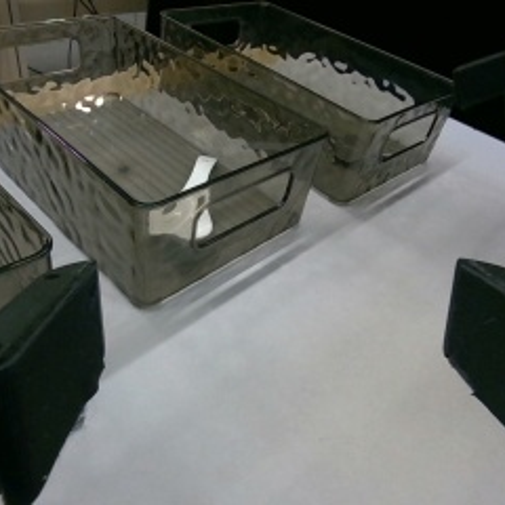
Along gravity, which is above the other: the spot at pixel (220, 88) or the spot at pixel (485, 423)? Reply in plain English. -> The one that's higher is the spot at pixel (220, 88).
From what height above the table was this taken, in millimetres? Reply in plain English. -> The lens's height over the table is 209 millimetres.
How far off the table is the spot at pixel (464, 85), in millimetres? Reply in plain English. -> The spot at pixel (464, 85) is 118 millimetres above the table.
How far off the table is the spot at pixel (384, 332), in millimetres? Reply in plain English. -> Measured up from the table, the spot at pixel (384, 332) is at 0 millimetres.
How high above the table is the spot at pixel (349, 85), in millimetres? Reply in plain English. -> Relative to the table, the height of the spot at pixel (349, 85) is 33 millimetres.
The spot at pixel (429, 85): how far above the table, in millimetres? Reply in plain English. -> The spot at pixel (429, 85) is 67 millimetres above the table.
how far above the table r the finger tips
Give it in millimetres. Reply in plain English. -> To bring its tips level with the table, the hand must descend 130 millimetres.
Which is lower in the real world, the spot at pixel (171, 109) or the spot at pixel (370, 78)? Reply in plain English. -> The one that's lower is the spot at pixel (171, 109).
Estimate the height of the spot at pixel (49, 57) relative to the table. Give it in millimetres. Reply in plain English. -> Relative to the table, the height of the spot at pixel (49, 57) is 45 millimetres.
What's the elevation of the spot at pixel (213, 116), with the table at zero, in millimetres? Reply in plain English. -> Measured up from the table, the spot at pixel (213, 116) is at 39 millimetres.
